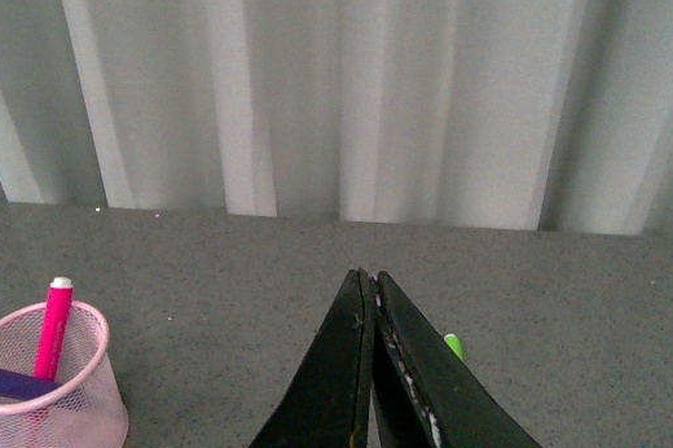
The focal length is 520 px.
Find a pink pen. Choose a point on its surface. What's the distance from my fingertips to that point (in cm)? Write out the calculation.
Where the fingertips would meet: at (353, 286), depth ≈ 10.0 cm
Pink pen: at (58, 303), depth ≈ 33.6 cm
Forward = object depth − fingertip depth = 33.6 − 10.0 = 23.6 cm
Right of the fingertips ≈ -17.5 cm
Down from the fingertips ≈ 6.5 cm
Total distance = √(forward² + right² + down²) = √(23.6² + (-17.5)² + 6.5²) = 30.1 cm
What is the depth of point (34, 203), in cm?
66.6
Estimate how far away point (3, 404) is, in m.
0.310
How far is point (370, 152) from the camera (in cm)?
57.6
